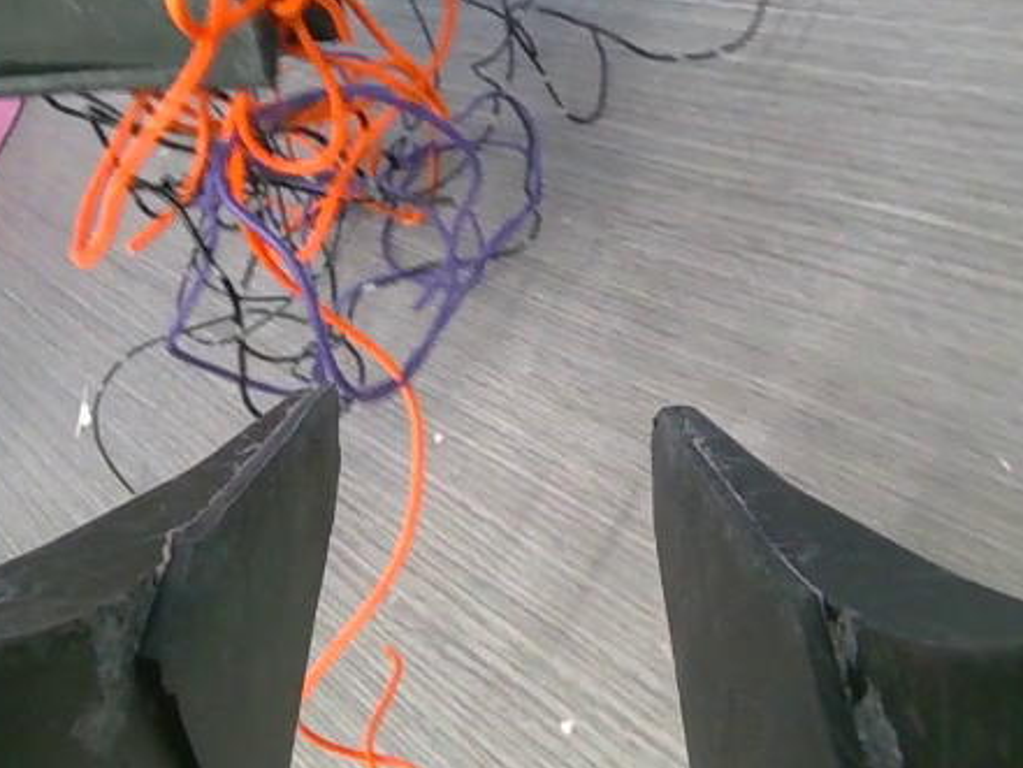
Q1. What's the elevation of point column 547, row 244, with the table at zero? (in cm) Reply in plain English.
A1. Point column 547, row 244 is 0.0cm above the table.

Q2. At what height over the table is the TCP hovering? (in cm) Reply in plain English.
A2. The fingertips are 11.8cm off the table.

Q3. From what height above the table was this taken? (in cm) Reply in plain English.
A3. The lens's height over the table is 23.5cm.

